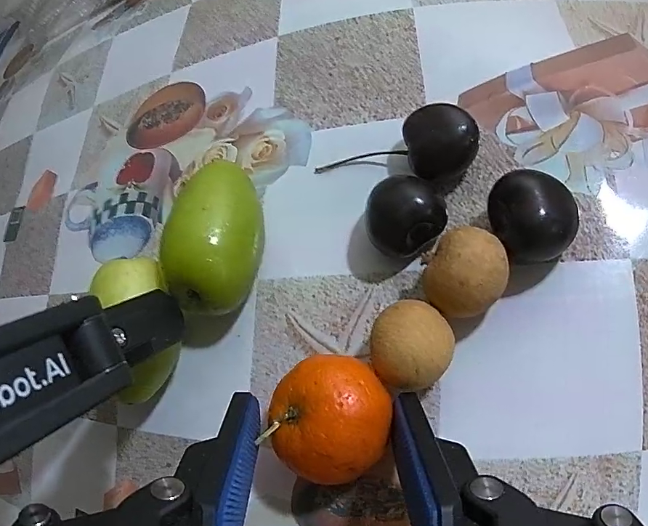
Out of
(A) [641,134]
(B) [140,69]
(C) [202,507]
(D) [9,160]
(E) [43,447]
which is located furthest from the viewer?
(D) [9,160]

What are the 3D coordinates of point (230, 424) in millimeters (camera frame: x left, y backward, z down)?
(23, -101, 39)

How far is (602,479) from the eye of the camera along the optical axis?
104 millimetres

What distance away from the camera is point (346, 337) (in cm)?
14.8

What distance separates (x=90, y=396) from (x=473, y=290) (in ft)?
0.318

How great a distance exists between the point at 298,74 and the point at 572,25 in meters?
0.125

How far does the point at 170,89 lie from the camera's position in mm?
220

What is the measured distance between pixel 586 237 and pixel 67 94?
1.060 feet

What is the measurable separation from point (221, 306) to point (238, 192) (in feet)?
0.131

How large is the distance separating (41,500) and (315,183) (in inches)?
8.25

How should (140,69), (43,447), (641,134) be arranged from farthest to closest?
(140,69) > (43,447) > (641,134)

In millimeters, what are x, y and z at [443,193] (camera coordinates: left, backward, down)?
(-42, -151, -24)

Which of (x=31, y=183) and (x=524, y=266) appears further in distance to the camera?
(x=31, y=183)

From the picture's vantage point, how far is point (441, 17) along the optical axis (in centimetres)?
17.2

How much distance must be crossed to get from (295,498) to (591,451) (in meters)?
0.098

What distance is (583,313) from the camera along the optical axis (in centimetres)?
12.3

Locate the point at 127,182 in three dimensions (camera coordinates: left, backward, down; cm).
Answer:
(10.0, -21.0, -4.2)

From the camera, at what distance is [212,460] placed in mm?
87

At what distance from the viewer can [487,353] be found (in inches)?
5.13

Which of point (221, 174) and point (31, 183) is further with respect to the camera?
point (31, 183)

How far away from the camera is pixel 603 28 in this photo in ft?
0.477

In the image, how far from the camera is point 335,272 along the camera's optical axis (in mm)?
156
